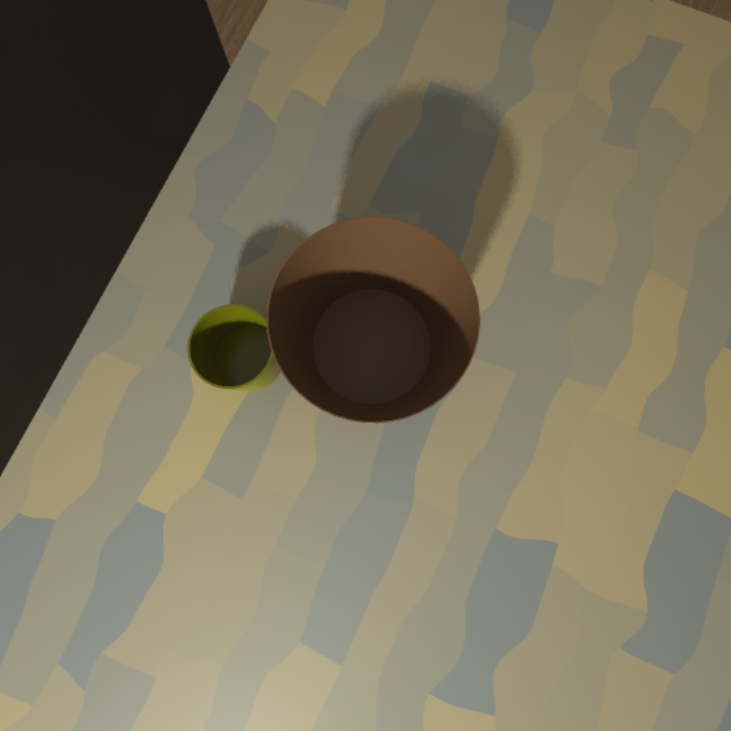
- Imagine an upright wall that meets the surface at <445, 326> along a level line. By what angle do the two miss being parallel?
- Around 11°.
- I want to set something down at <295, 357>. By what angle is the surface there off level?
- Around 79°.
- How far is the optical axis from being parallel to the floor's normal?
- Around 9°.
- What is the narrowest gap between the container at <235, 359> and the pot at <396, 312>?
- Around 12 millimeters.
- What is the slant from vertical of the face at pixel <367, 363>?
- Around 90°.
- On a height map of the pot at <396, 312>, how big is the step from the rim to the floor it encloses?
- Around 96 millimeters.
